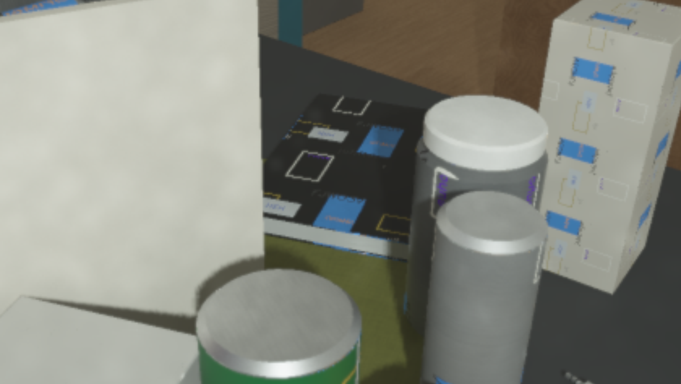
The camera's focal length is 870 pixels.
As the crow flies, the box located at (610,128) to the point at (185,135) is 261mm.
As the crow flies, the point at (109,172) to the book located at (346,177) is 267mm.
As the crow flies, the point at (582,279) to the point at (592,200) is 62mm.
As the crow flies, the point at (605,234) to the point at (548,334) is 78mm.
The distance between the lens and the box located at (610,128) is 541mm.
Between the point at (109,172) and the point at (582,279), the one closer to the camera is the point at (109,172).
